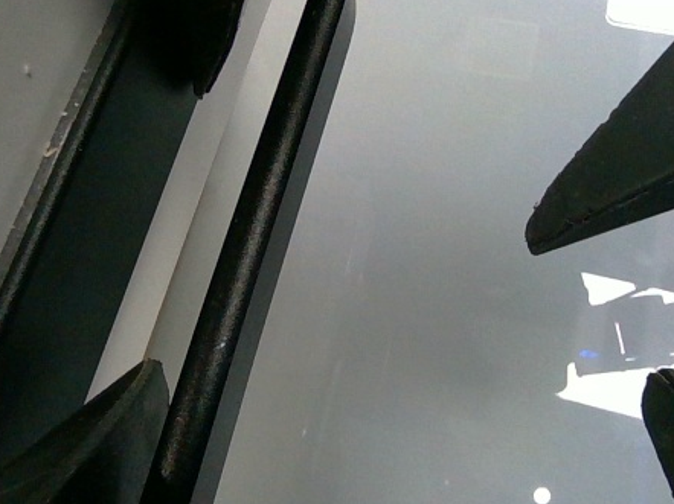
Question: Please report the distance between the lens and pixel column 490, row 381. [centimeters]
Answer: 24.3 centimeters

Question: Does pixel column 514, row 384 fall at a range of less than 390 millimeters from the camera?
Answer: yes

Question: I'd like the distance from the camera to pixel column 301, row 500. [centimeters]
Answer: 23.3 centimeters

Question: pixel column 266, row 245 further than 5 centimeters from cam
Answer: yes

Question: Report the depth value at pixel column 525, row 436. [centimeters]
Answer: 23.4 centimeters

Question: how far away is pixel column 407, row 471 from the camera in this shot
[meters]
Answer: 0.233 meters

